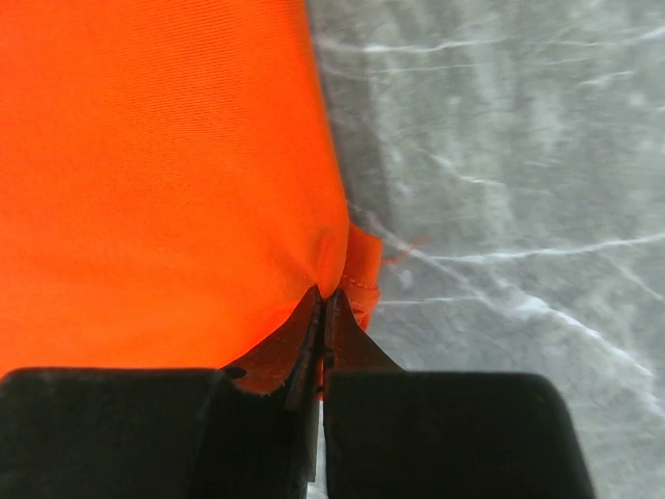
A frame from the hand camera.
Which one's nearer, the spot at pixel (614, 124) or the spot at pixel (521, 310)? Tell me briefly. The spot at pixel (614, 124).
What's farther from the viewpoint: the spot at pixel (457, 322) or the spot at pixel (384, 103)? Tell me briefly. Looks like the spot at pixel (457, 322).
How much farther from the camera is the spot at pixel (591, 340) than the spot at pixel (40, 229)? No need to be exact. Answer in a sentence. The spot at pixel (591, 340) is farther by 1 inch.
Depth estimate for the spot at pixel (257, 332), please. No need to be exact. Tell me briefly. Roughly 7 inches.
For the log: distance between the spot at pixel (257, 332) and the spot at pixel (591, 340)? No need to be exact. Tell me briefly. Just about 6 inches.
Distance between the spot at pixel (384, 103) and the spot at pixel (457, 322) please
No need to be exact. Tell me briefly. Estimated: 4 inches.
